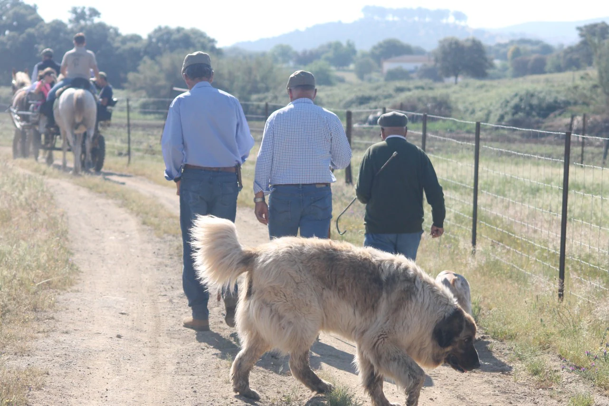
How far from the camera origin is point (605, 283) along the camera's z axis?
7.65 meters

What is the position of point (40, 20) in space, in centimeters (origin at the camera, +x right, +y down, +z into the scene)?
(-2667, -1843, 6544)

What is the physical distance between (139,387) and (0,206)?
21.4 feet

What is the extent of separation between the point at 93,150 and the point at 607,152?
52.0 ft

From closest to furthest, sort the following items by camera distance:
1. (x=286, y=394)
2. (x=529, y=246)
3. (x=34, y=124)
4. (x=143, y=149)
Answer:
(x=286, y=394) < (x=529, y=246) < (x=34, y=124) < (x=143, y=149)

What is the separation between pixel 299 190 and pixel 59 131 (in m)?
13.1

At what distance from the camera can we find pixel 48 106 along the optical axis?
53.6ft

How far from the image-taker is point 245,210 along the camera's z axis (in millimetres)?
11898

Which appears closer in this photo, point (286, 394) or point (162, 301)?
point (286, 394)

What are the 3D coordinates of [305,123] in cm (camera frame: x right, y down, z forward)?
(1, -69, 562)

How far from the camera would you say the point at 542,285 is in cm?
737

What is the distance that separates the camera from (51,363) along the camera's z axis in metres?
5.02

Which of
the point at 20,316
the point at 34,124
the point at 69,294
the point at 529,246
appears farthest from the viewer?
the point at 34,124

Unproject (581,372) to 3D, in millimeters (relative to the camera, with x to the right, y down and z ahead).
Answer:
(2267, 1389, 5305)

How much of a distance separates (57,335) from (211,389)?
5.59 ft

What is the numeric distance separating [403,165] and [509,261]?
3644mm

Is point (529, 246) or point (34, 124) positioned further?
point (34, 124)

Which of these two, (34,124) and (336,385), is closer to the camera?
(336,385)

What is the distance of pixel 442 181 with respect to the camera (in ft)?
46.5

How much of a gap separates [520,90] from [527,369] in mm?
35995

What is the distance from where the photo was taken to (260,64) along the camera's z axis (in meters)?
48.7

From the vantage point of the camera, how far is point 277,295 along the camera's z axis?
444cm

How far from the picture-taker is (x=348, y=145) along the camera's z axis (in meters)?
5.94
